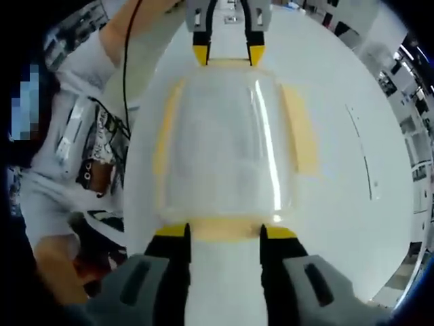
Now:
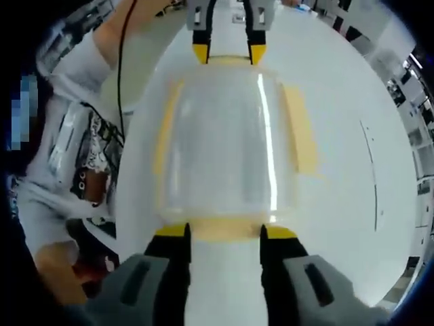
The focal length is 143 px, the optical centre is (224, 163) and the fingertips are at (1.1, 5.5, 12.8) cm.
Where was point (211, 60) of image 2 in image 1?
[210, 62]
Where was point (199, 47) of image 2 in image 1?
[199, 49]
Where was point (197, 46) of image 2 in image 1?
[197, 47]
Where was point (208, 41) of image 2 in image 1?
[208, 43]
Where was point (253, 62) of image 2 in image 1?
[252, 63]
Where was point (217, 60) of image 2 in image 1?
[217, 61]
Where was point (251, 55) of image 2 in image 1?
[251, 56]
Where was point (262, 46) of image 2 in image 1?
[261, 47]
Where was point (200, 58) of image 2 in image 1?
[200, 59]
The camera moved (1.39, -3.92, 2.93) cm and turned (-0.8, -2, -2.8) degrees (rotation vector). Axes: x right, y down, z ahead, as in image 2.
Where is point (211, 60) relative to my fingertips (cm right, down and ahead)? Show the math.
Match in image 1: (210, 62)
Lens distortion: too large to triangulate
Estimated depth ≈ 17.4 cm
Right of the camera ≈ -2.0 cm
Down from the camera ≈ -15.4 cm
Offset = (right, down, depth) − fingertips = (-2.0, -15.4, 17.4) − (1.1, 5.5, 12.8) = (-3.1, -20.9, 4.6) cm
Between the fingers? no
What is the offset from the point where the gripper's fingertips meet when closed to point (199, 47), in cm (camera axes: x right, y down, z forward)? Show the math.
Match in image 1: (199, 49)
Lens distortion: too large to triangulate
Estimated depth ≈ 14.1 cm
Right of the camera ≈ -3.3 cm
Down from the camera ≈ -15.2 cm
Offset = (right, down, depth) − fingertips = (-3.3, -15.2, 14.1) − (1.1, 5.5, 12.8) = (-4.4, -20.7, 1.3) cm
Between the fingers? no
